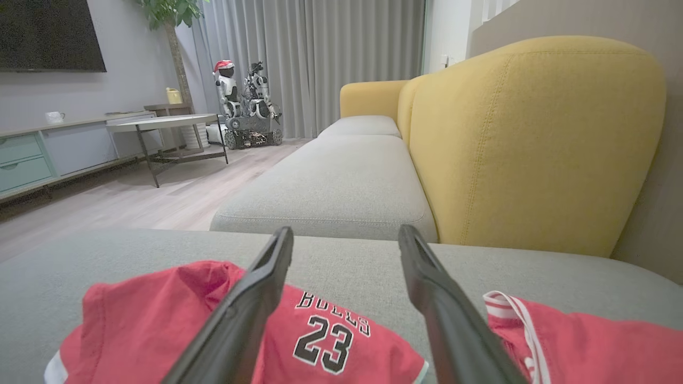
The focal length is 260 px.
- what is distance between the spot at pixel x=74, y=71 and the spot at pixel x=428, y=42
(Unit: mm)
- Roughly 3271 millimetres.
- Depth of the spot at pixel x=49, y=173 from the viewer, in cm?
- Depth: 170.1 centimetres.
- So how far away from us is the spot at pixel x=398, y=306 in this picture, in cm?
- 28.2 centimetres, roughly.
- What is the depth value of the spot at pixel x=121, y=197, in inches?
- It's roughly 70.2 inches from the lens.
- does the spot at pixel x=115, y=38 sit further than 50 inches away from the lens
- Yes
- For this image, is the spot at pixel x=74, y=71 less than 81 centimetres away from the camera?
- No
